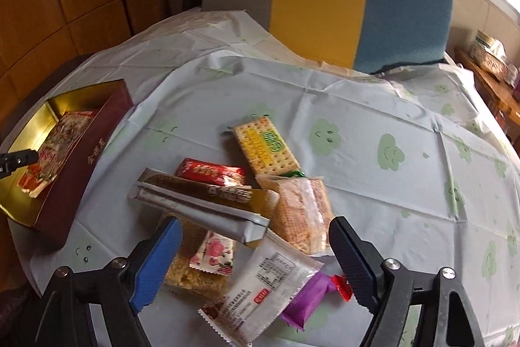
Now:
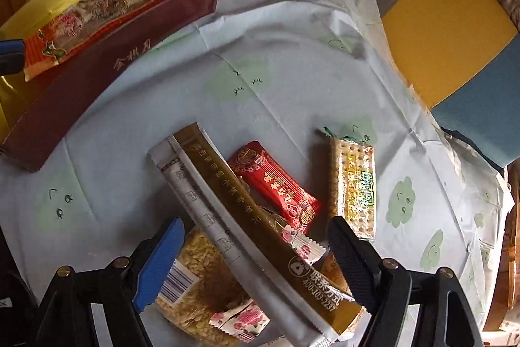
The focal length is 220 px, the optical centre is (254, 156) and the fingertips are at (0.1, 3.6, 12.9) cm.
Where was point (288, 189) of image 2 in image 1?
[213, 170]
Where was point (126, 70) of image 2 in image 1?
[97, 164]
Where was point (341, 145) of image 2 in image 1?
[239, 129]
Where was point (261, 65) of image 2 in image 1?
[174, 118]
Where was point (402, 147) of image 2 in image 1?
[302, 103]
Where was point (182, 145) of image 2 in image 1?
[144, 180]
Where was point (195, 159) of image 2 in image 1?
[156, 182]
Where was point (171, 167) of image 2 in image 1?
[140, 192]
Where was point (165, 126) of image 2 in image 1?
[131, 179]
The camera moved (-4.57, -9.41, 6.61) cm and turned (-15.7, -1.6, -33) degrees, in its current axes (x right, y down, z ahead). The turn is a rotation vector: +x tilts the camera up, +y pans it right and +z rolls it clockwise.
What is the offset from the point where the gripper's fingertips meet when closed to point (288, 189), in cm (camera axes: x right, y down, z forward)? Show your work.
Match in image 1: (213, 170)
Lens distortion: small
With the camera's turn undone = (213, 170) rotated by (15.7, 1.6, 33) degrees = (234, 89)
Disparity in y = 89 − 189 = -100 px
Pixels from centre = 89 − 156 = -67 px
Depth = (focal length × move down − pixels from centre × move ahead) / disparity = (220 × (-9.41) − (-67) × 6.61) / (-100) = (-2070.2 − (-442.87)) / (-100) = -1627.33 / (-100) = 16.3 cm
Right of the camera = (x − centre x) × depth / focal length = (288 − 254) × 16.3 / 220 = 2.5 cm
Down from the camera = (y − centre y) × depth / focal length = (189 − 156) × 16.3 / 220 = 2.4 cm
Offset = (right, down, depth) − fingertips = (2.5, 2.4, 16.3) − (0.1, 3.6, 12.9) = (2.4, -1.2, 3.4) cm
Is that point where the fingertips would close? no
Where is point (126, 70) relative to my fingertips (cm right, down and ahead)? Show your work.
Match in image 1: (97, 164)
Lens distortion: too large to triangulate
Depth ≈ 17.2 cm
Right of the camera ≈ -12.2 cm
Down from the camera ≈ -8.2 cm
Offset = (right, down, depth) − fingertips = (-12.2, -8.2, 17.2) − (0.1, 3.6, 12.9) = (-12.3, -11.8, 4.3) cm
Is that point where the fingertips would close? no
